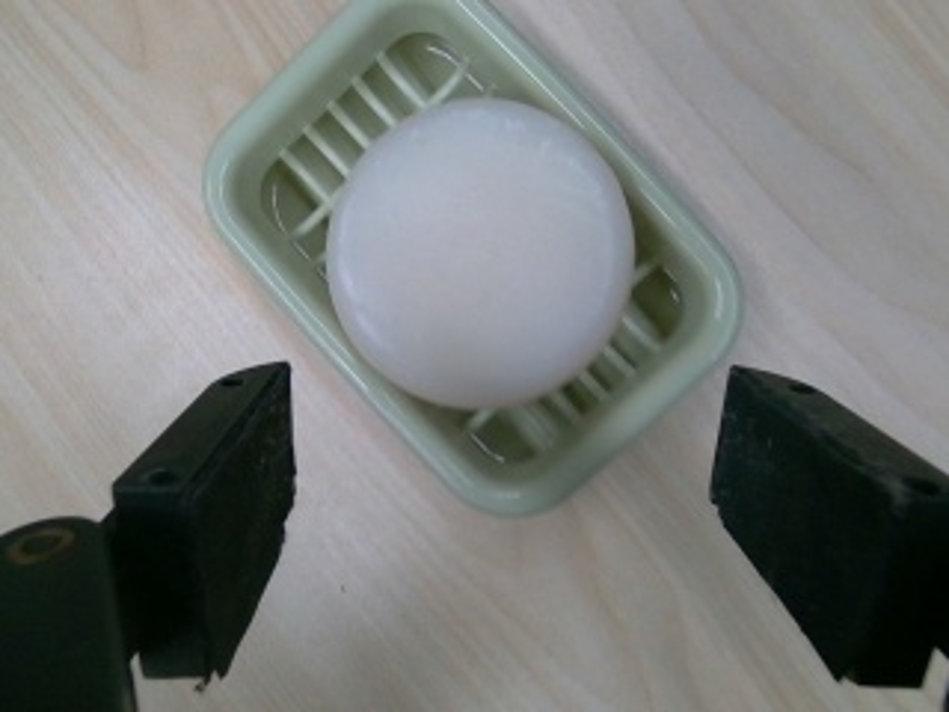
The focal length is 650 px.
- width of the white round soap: 0.062 meters
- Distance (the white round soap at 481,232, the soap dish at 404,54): 0.065 meters
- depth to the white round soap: 0.128 meters
